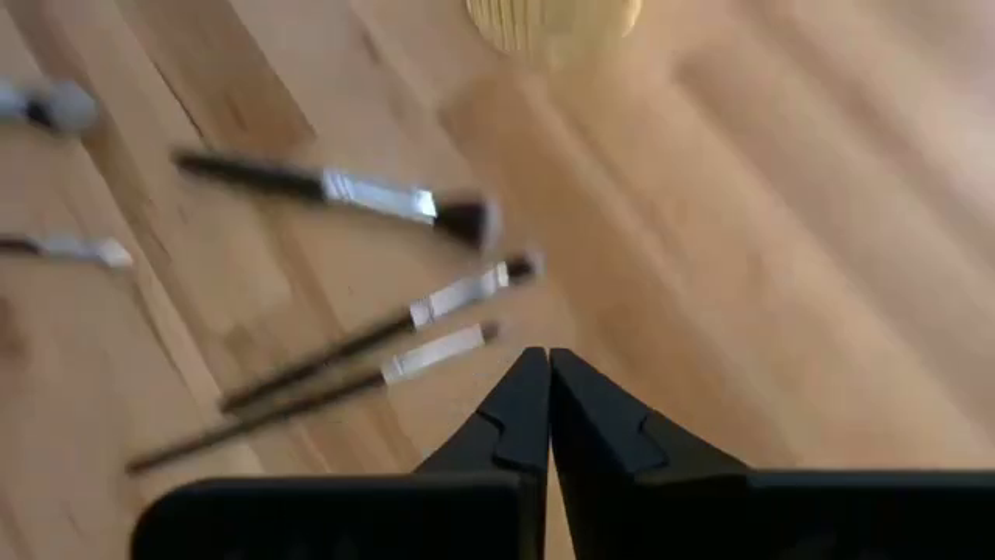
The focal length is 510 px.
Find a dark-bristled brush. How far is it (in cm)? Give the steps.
Pixel: (474, 288)
Edges: (221, 403), (542, 258)
Apparent span = √((542 - 221)² + (403 - 258)²) = 352 px
True span ≈ 13.7 cm
Depth = focal length · true span / apparent span = 510 · 13.7 / 352 = 19.8 cm
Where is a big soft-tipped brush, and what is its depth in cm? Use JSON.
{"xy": [56, 108], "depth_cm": 21.5}
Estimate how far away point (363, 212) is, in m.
0.206
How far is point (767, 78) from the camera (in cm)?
20.7
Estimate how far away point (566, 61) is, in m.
0.214
